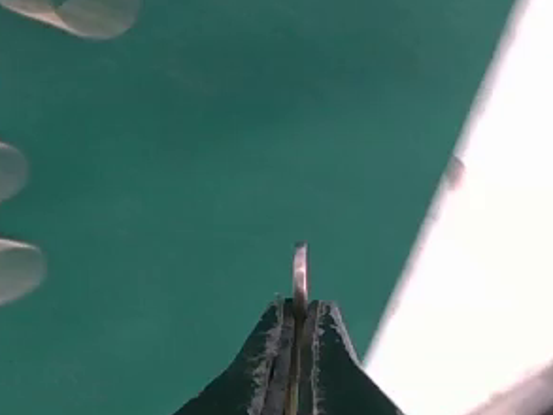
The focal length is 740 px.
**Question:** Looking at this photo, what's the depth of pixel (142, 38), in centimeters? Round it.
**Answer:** 23

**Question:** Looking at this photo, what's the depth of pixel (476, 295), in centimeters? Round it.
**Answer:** 43

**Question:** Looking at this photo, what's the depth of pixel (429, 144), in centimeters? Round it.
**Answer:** 34

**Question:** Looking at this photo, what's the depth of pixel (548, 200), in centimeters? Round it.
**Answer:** 43

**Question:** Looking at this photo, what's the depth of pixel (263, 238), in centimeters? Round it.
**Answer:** 30

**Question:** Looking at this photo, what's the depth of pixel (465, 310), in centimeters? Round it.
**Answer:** 43

